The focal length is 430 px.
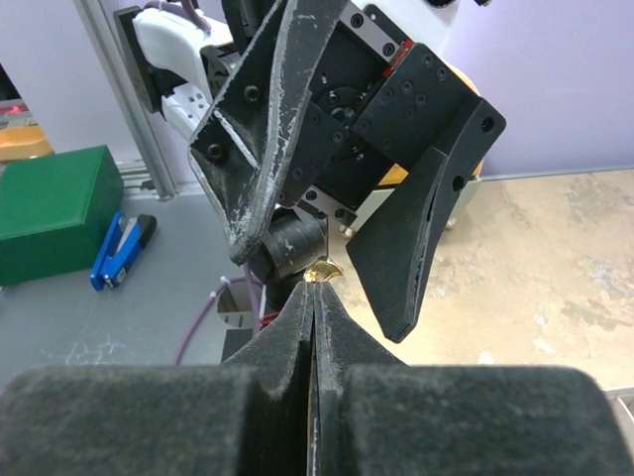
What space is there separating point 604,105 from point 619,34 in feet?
0.369

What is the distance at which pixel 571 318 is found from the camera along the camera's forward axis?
0.510m

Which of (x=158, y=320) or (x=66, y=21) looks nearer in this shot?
(x=158, y=320)

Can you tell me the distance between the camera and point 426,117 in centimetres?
20.9

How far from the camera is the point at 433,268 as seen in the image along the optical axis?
0.598 meters

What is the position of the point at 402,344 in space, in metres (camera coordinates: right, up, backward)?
(0.102, -0.127, -0.513)

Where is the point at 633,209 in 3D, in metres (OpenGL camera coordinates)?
(0.471, 0.042, -0.633)

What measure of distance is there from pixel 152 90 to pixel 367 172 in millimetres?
373

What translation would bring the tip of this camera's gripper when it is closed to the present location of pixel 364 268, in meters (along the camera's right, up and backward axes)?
(0.024, 0.003, -0.057)

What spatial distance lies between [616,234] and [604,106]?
0.238m

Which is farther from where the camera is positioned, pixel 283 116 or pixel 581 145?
pixel 581 145

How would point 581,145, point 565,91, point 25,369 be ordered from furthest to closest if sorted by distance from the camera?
1. point 581,145
2. point 565,91
3. point 25,369

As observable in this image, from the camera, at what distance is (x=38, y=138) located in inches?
42.71

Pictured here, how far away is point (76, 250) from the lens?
64.3cm

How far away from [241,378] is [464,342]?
0.515 m

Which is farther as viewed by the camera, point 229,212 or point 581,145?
point 581,145

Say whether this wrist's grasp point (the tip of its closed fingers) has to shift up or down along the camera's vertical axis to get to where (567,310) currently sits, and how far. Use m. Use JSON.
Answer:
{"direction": "down", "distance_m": 0.071}

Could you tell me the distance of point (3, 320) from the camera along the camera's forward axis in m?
0.613

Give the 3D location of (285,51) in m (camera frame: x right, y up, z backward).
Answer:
(-0.011, 0.067, -0.154)

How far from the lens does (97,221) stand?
26.09 inches

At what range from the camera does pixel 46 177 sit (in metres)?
0.713

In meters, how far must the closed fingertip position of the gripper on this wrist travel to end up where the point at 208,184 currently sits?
0.062

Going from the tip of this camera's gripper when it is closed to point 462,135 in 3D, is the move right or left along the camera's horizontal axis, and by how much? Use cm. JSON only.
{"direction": "right", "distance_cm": 6.8}

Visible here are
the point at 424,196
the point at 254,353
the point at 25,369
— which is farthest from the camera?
the point at 25,369

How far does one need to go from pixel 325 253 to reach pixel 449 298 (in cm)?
18.0

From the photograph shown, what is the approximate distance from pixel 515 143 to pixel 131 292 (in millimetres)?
674

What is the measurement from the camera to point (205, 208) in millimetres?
753
